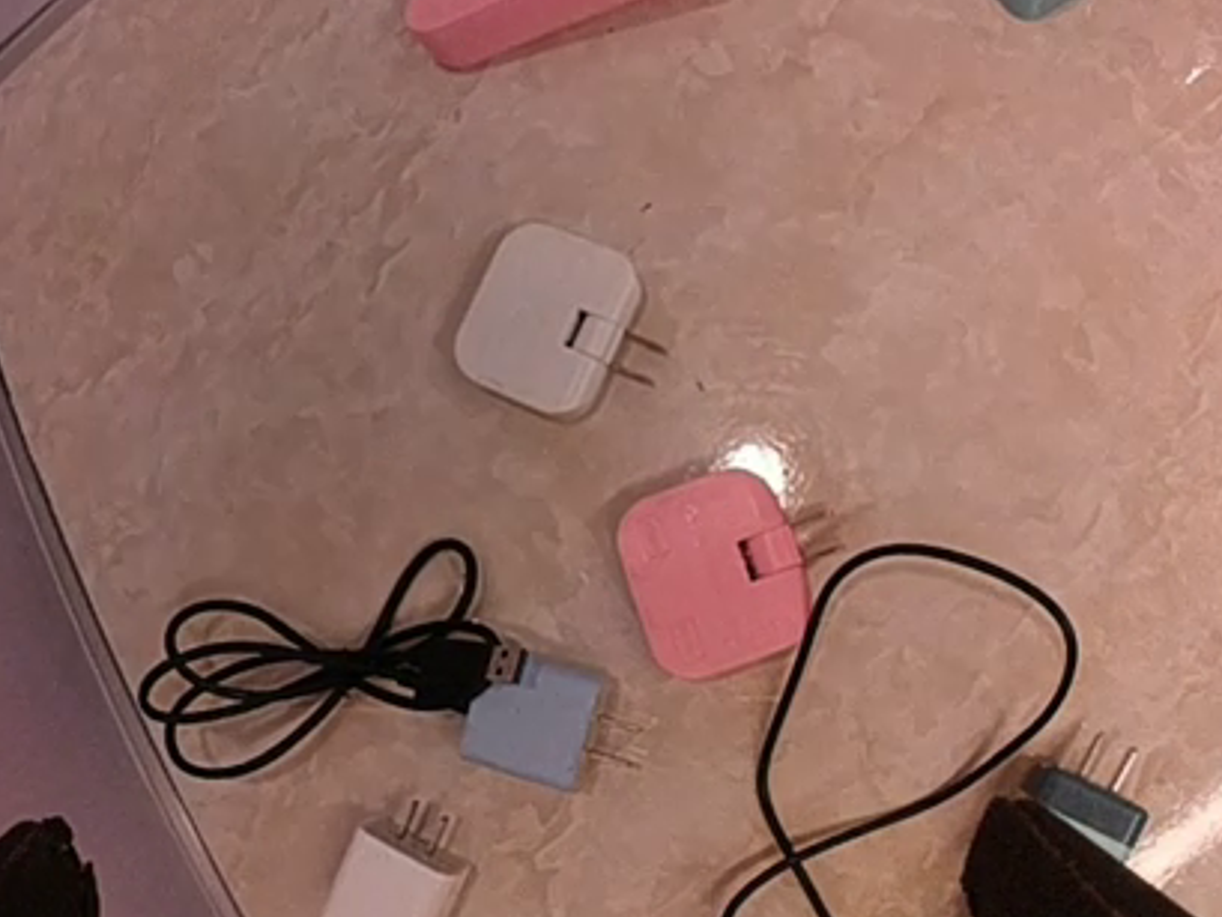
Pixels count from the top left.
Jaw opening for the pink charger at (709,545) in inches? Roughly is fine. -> 2
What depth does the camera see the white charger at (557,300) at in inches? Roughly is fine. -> 15
